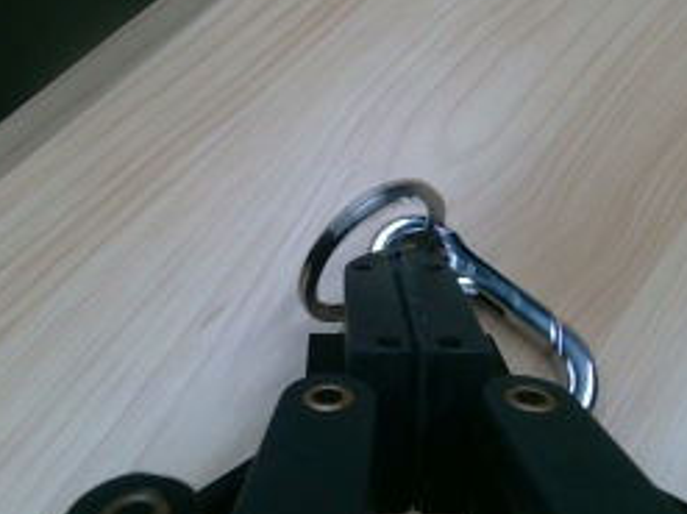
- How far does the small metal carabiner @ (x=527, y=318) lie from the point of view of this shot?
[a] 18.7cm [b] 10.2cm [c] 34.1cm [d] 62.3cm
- [b]
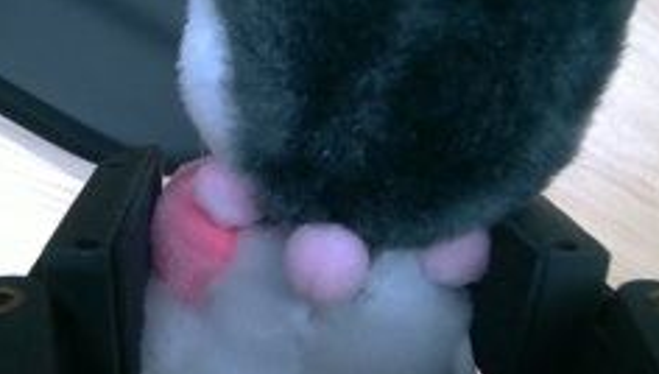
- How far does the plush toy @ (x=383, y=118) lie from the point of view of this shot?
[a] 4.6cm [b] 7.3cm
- [b]
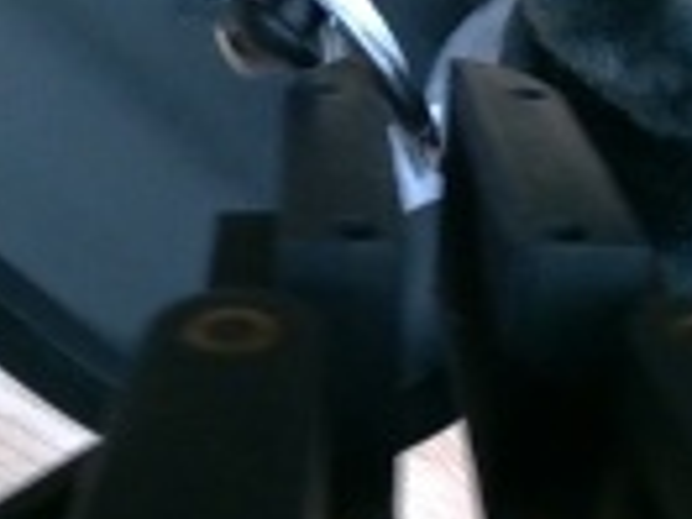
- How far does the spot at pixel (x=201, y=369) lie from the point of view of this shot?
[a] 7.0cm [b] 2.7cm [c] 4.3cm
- [a]
